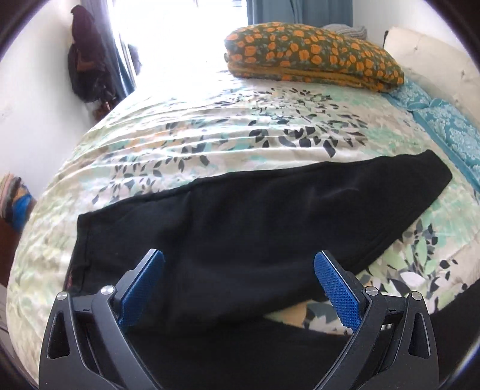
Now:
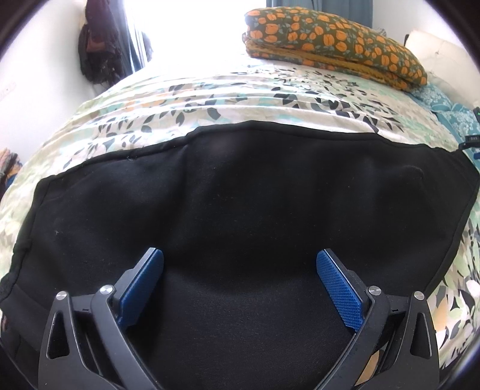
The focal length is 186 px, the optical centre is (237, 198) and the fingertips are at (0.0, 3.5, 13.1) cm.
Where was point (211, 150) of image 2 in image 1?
[207, 195]
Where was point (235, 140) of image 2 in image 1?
[220, 188]
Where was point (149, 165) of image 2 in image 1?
[167, 205]
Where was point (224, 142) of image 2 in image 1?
[214, 189]
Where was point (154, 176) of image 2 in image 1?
[172, 213]
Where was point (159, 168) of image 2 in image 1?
[174, 207]
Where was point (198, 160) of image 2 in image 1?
[198, 201]
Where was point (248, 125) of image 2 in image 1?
[228, 176]
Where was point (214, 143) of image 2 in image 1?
[208, 190]
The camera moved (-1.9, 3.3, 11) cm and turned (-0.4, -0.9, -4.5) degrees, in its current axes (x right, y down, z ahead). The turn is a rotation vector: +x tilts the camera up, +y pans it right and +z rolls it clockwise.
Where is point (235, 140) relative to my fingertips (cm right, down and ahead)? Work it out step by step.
Same point in image 1: (220, 188)
Lens distortion: small
Without the rotation = (220, 188) rotated by (0.4, 0.9, 4.5) degrees = (224, 186)
Parallax in y = 186 − 140 = 46 px
Pixels from centre = 186 − 198 = -12 px
Depth = (focal length × move down − pixels from centre × move ahead) ÷ parallax = (186 × 3.3 − (-12) × 11) ÷ 46 = (613.8 − (-132)) ÷ 46 = 745.8 ÷ 46 = 16.2 cm
Right of the camera ≈ -0.2 cm
Down from the camera ≈ -5.2 cm
Offset = (right, down, depth) − fingertips = (-0.2, -5.2, 16.2) − (0.0, 3.5, 13.1) = (-0.2, -8.7, 3.1) cm
Between the fingers? no
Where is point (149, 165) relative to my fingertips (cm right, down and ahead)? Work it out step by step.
Same point in image 1: (167, 205)
Lens distortion: too large to triangulate
Depth ≈ 15.1 cm
Right of the camera ≈ -7.9 cm
Down from the camera ≈ -3.0 cm
Offset = (right, down, depth) − fingertips = (-7.9, -3.0, 15.1) − (0.0, 3.5, 13.1) = (-7.9, -6.5, 2.0) cm
Between the fingers? no
